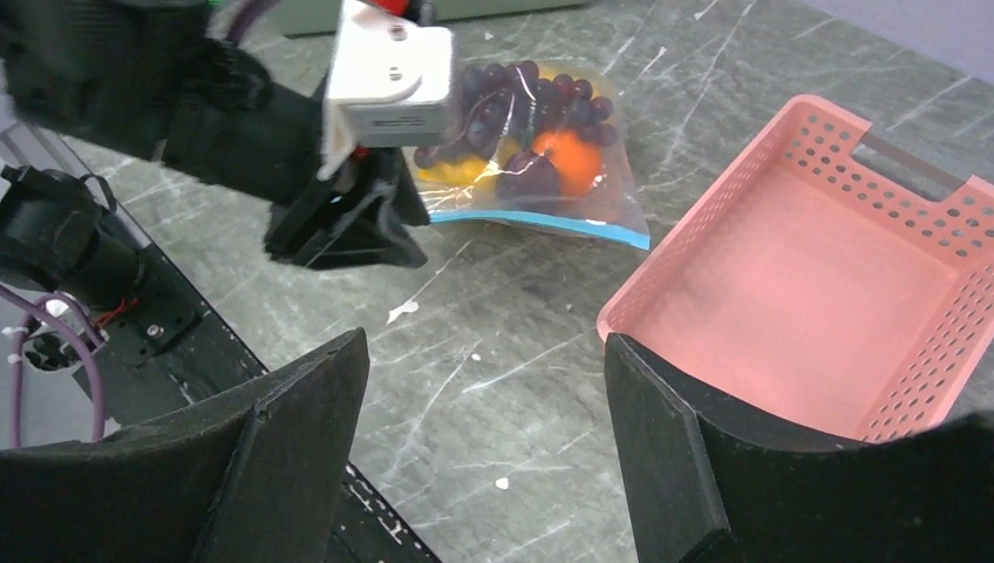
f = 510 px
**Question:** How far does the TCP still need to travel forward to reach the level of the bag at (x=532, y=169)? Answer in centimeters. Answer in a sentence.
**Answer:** The gripper's remaining advance to be level with the bag at (x=532, y=169) is 26.1 cm.

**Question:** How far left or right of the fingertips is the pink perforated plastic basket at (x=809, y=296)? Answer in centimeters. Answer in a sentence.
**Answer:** Taken left-right from the claw, the pink perforated plastic basket at (x=809, y=296) is located 27.3 cm right.

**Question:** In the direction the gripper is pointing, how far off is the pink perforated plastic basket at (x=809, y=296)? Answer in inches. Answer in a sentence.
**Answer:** Measured along the approach axis, the fingertips are short of the pink perforated plastic basket at (x=809, y=296) by 7.7 in.

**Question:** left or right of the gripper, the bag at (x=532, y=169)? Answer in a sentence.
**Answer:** In this image, the bag at (x=532, y=169) sits on the gripper's right.

